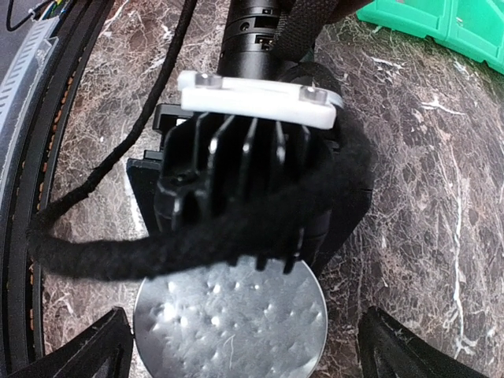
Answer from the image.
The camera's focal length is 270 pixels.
How far is the lid near (228, 324) laterally from where the fingertips are? (in inches) Just the number. Use signs: + is left. -> 0.3
